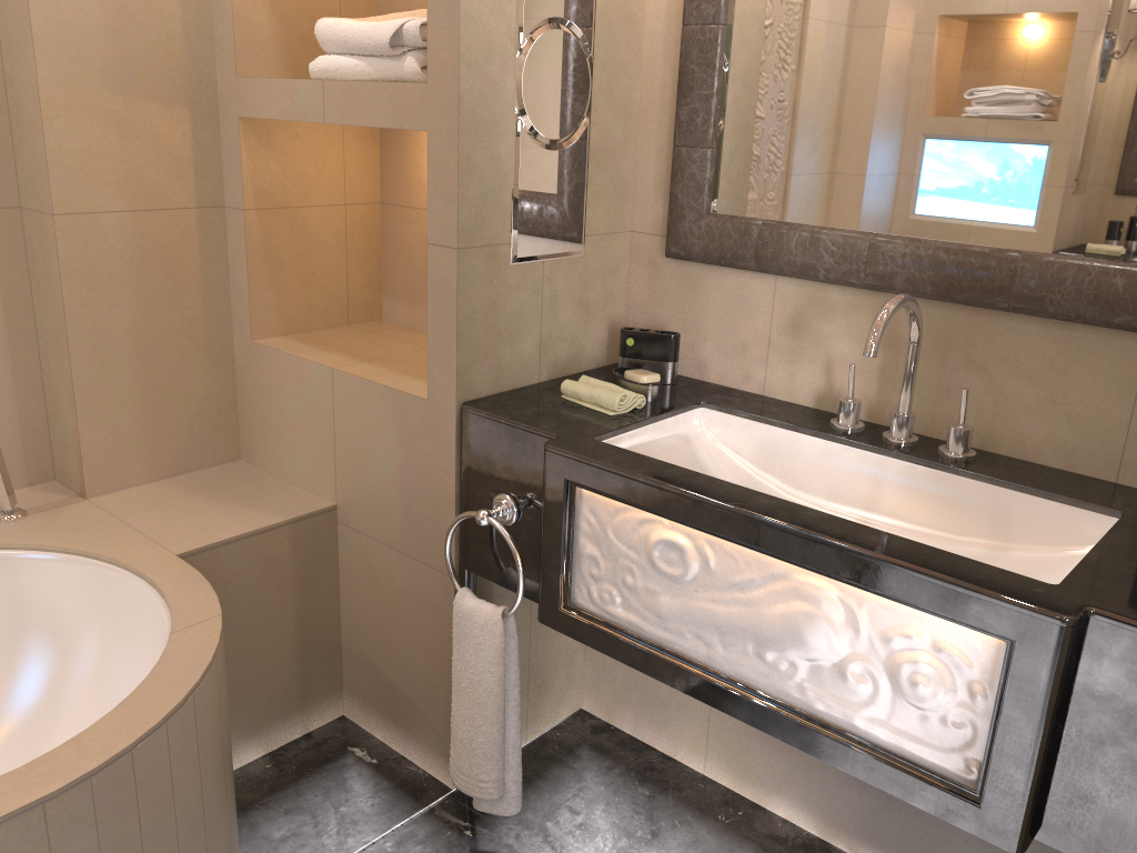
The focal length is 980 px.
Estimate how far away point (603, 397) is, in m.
1.831
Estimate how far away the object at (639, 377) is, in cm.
190.2
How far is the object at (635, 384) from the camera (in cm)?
192.5
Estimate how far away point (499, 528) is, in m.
1.745
